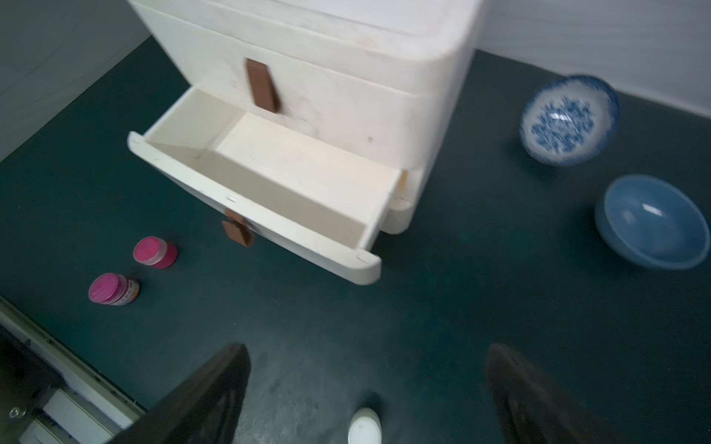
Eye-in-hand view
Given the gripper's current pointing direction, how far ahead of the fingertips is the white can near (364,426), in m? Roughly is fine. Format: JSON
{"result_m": 0.08}
